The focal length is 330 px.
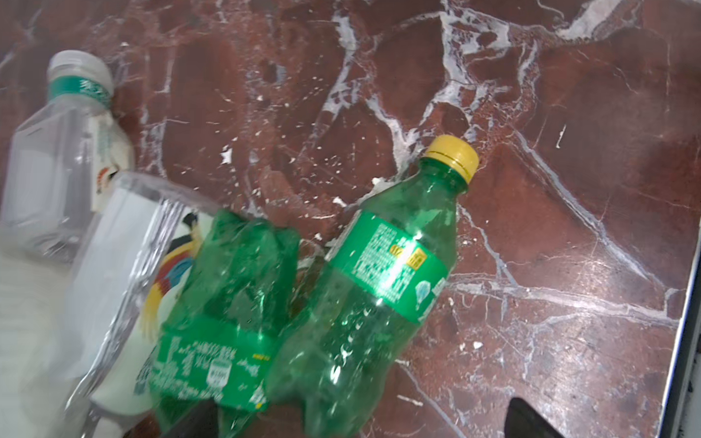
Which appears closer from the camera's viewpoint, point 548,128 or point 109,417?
point 109,417

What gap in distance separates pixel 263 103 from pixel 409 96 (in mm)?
115

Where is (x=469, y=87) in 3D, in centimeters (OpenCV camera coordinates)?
(8.6, -8.7, 23.7)

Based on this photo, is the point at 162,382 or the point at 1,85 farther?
the point at 1,85

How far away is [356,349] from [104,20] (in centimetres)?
38.5

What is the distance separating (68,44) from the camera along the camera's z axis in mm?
335

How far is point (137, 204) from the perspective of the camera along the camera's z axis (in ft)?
0.660

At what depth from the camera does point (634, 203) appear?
194 mm

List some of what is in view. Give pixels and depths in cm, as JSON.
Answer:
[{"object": "green bottle", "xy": [375, 273], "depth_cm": 15.2}]

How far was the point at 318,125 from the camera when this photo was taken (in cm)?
25.4

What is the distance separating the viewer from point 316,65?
0.269 meters

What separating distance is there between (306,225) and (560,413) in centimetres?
18.5

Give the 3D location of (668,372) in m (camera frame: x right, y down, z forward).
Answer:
(0.171, 0.077, 0.169)

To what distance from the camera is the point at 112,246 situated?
196 mm

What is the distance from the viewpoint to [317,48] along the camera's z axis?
0.897 ft

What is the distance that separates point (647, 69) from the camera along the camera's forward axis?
21.4 cm

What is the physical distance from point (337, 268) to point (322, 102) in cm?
14.5

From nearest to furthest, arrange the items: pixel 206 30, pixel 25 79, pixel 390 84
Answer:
pixel 390 84, pixel 206 30, pixel 25 79
